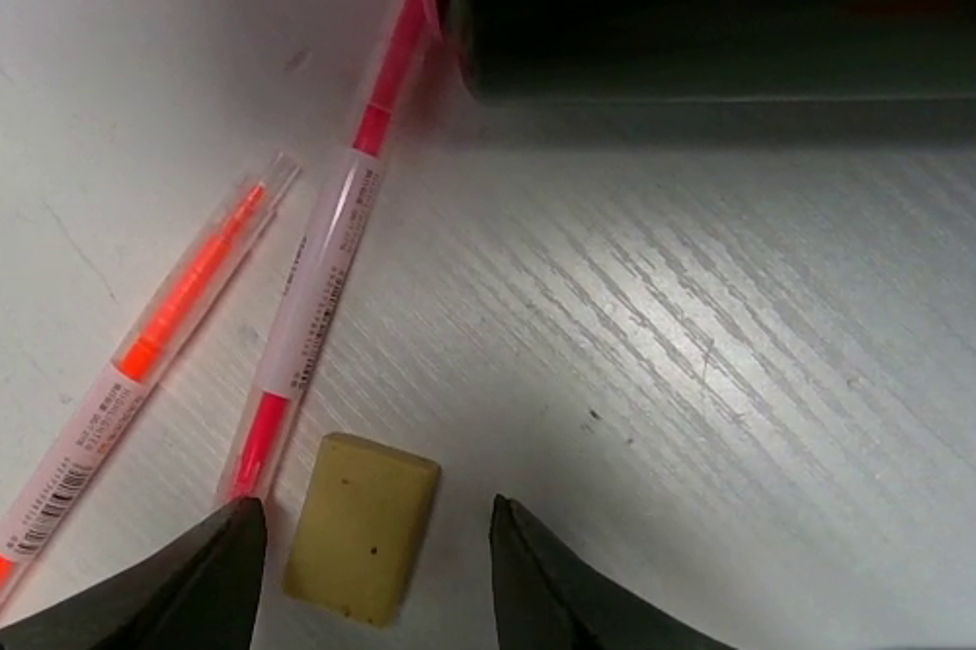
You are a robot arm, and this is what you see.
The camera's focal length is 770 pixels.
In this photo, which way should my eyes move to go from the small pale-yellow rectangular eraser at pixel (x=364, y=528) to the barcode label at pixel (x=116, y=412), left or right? left
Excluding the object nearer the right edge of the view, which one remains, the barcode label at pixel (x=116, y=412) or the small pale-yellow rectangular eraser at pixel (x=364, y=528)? the barcode label
